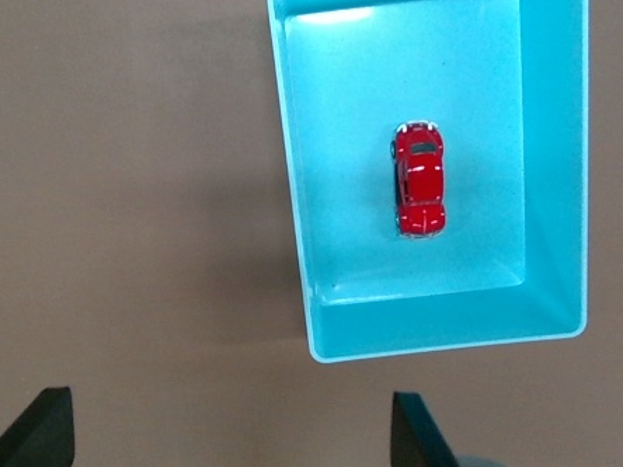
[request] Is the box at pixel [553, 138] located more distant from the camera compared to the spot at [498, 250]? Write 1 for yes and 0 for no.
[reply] 0
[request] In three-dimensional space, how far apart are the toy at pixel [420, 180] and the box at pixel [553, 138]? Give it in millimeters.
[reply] 118
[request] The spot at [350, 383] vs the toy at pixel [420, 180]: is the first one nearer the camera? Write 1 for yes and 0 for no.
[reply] 0
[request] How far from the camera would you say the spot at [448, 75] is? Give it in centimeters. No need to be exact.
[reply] 52
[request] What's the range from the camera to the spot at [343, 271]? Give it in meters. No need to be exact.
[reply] 0.57
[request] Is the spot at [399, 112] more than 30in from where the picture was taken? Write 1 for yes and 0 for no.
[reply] 0
